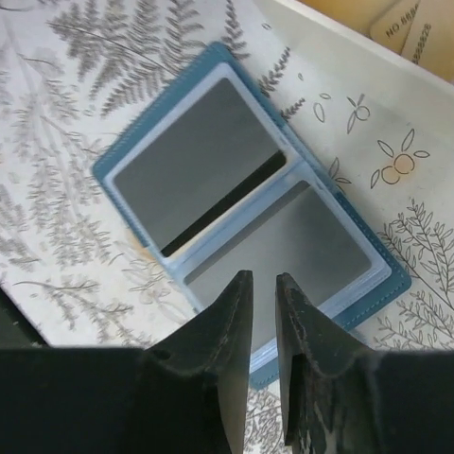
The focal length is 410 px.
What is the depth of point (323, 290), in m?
0.20
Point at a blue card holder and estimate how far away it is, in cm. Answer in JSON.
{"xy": [227, 198], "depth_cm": 20.8}
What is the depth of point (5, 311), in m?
0.27
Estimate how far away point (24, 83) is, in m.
0.24
